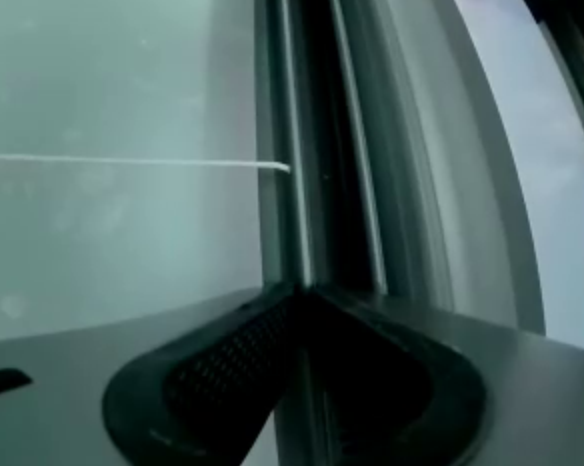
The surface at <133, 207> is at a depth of 16.8 cm.
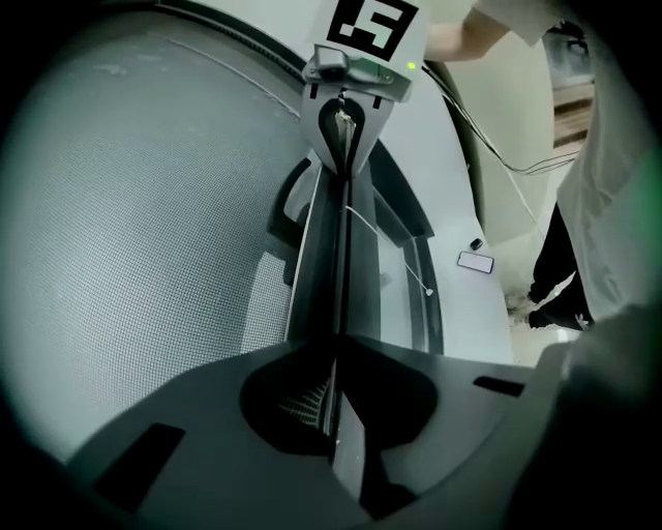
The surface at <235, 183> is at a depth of 17.6 cm.
